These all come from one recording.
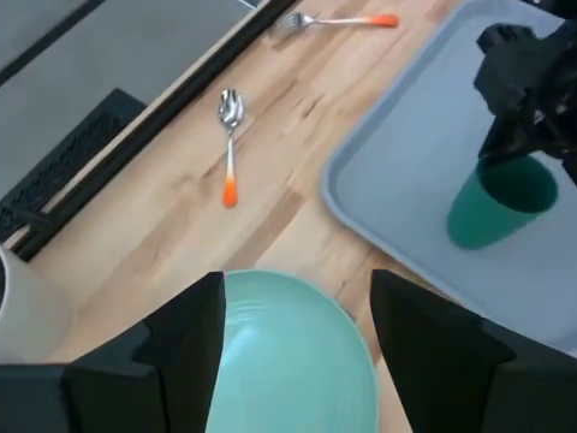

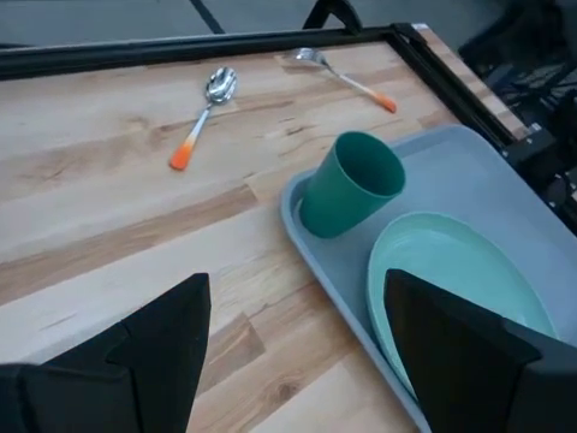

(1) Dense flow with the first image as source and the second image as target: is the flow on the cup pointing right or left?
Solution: Left.
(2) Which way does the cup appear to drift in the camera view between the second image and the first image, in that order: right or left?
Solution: Right.
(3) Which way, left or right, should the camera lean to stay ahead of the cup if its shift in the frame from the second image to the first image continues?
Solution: Right.
